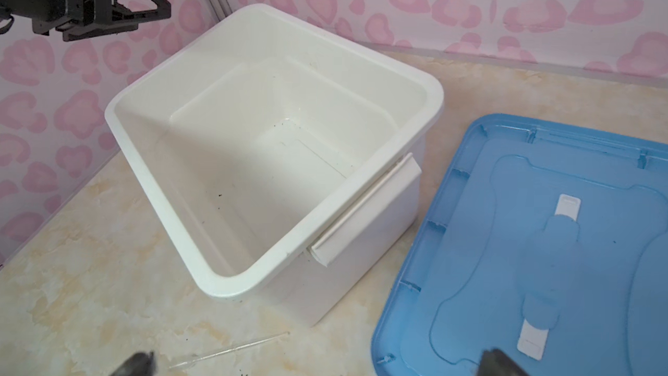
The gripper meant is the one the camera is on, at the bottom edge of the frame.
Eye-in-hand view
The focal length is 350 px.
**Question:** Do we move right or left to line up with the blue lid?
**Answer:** right

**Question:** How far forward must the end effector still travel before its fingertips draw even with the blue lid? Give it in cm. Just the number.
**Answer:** 17.4

